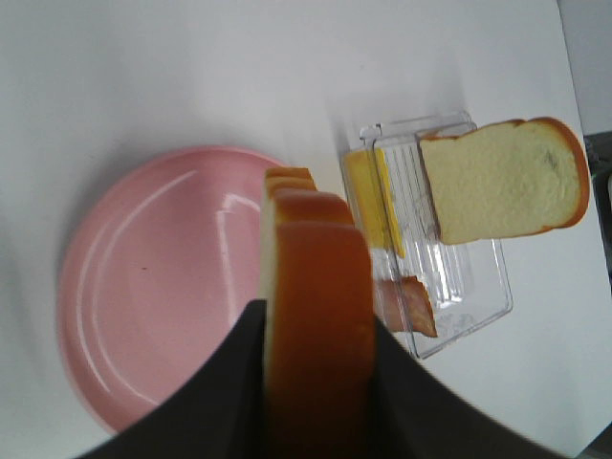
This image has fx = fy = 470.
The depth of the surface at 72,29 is 31.1 cm.
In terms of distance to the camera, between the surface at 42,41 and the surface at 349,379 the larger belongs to the surface at 42,41.
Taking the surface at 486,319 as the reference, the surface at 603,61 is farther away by 17.8 cm.
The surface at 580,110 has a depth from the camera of 64.4 cm.
